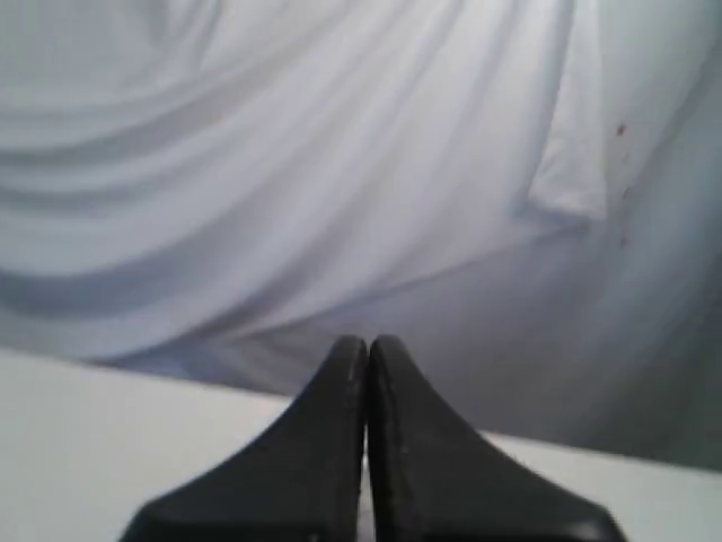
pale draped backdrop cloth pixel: x=339, y=169
